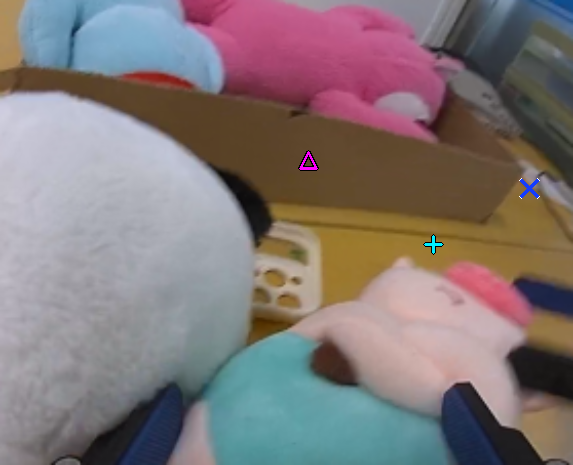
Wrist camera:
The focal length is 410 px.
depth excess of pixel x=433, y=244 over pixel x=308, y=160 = 7 centimetres
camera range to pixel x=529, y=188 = 58 centimetres
